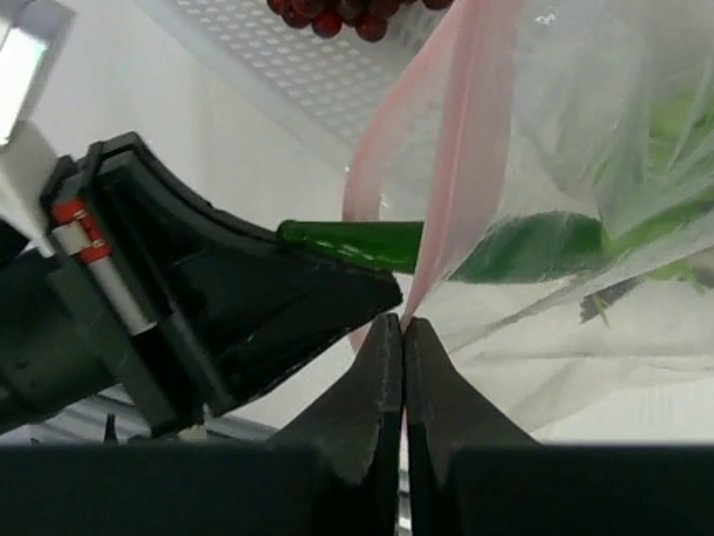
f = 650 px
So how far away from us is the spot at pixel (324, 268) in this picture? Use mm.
254
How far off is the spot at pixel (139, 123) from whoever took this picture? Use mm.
587
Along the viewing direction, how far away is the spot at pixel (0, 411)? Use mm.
231
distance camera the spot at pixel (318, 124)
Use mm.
344
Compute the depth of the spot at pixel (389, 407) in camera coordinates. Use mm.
92
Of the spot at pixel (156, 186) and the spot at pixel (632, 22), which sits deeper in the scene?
spot at pixel (632, 22)
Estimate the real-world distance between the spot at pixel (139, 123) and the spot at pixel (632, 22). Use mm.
430
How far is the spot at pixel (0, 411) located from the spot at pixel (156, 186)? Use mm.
94
